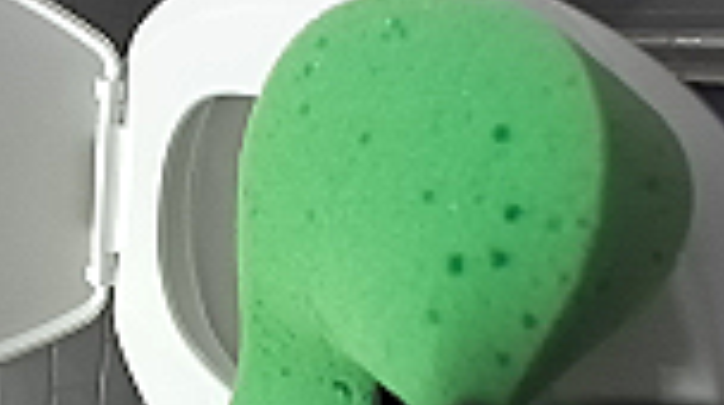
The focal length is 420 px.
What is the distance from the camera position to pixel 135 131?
369 mm

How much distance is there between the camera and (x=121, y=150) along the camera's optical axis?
380mm

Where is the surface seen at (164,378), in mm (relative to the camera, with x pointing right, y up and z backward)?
(-168, -149, -341)

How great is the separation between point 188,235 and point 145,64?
165mm

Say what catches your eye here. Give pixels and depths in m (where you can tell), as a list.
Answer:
- sponge [454, 207]
- raised lid [16, 159]: 0.354 m

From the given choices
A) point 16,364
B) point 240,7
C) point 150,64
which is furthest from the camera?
point 16,364

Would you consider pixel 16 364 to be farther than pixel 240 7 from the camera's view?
Yes

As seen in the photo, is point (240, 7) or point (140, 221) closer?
point (240, 7)

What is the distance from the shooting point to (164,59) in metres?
0.334

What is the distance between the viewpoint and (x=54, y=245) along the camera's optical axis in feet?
1.237

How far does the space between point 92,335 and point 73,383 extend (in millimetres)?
89

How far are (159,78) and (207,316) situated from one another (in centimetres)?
22.4

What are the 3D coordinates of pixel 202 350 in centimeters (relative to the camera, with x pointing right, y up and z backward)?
(-13.2, -12.2, -33.6)

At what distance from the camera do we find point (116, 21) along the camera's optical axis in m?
0.623

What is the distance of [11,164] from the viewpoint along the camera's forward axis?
0.352 m

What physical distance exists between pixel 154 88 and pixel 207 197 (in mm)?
119

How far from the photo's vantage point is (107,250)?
38.5cm

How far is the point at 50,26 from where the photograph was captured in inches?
13.85
